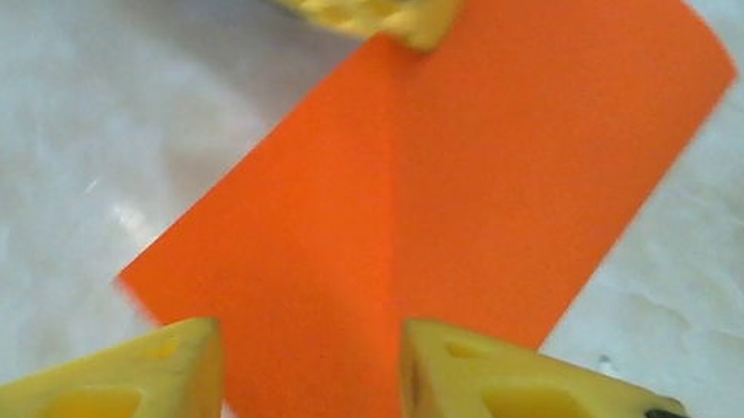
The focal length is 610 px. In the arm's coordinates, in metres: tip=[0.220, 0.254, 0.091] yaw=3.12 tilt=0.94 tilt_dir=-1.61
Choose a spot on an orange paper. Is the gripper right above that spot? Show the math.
Orange paper: at (457, 185)
Where the gripper would land: (302, 382)
Gap right in the image ≈ 0.043 m
Gap up in the image ≈ 0.051 m
Image right, in the arm's axes = (cos(yaw), sin(yaw)) = (cos(3.12), sin(3.12)) = (-1.000, 0.022)
Image up, in the arm's axes = (-sin(yaw), cos(yaw)) = (-0.022, -1.000)
Move = gap right × image right + gap up × image up = 0.043 × (-1.000, 0.022) + 0.051 × (-0.022, -1.000) = (-0.044, -0.050) m
Target = tip + move = (0.220, 0.254) + (-0.044, -0.050) = (0.176, 0.204) m
Distance to move = √((-0.044)² + (-0.050)²) = 0.067 m
Lined up (within 0.02 m)? 0.067 ≥ 0.02, so no
